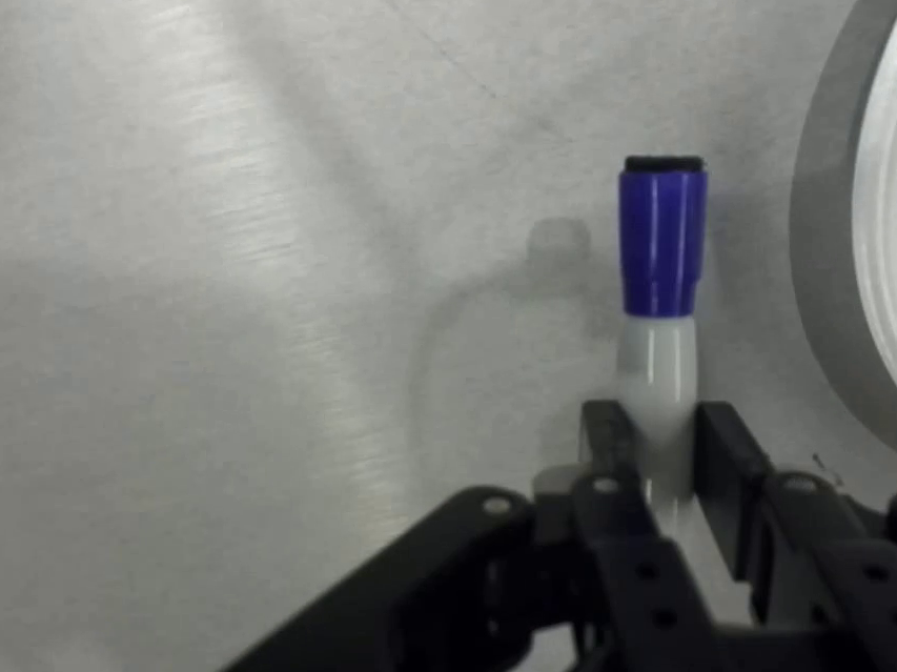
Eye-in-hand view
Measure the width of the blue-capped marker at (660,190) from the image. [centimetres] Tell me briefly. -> The blue-capped marker at (660,190) has a width of 1.6 cm.
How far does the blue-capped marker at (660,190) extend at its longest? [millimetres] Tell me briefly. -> The span of the blue-capped marker at (660,190) along its longest direction is 82 mm.
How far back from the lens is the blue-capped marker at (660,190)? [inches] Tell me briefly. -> From the lens, the blue-capped marker at (660,190) is about 6.2 in away.
